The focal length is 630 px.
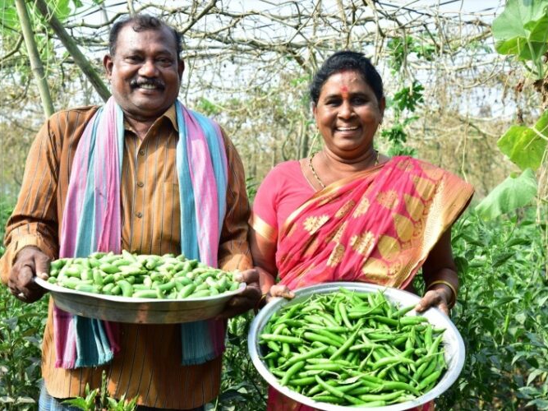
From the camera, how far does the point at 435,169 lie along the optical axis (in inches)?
96.0

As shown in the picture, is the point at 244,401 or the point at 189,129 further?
the point at 244,401

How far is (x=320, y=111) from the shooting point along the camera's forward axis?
243 centimetres

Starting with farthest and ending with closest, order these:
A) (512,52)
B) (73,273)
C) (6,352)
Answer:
(6,352) → (512,52) → (73,273)

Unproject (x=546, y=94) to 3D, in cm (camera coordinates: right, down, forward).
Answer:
(94, -38, 219)

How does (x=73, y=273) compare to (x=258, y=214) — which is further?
(x=258, y=214)

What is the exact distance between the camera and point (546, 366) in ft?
11.4

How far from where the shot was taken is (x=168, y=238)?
2.23m

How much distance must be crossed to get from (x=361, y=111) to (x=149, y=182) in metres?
0.82

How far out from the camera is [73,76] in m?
6.29

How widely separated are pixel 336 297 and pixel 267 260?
36 centimetres

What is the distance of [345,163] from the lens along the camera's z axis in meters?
2.52

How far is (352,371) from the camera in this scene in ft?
6.52

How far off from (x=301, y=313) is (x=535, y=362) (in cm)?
154

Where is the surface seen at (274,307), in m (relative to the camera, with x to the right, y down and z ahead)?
(0.00, 0.36, 2.21)

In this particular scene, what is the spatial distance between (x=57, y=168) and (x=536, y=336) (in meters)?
2.37

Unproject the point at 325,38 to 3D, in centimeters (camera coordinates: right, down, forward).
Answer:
(42, -134, 508)

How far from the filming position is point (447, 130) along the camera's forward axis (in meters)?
7.81

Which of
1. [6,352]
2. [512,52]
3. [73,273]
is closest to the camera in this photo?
[73,273]

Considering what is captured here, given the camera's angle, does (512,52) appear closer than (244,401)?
Yes

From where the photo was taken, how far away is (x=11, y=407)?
263cm

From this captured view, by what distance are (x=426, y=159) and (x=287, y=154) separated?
13.6 ft

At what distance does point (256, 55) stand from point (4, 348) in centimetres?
352
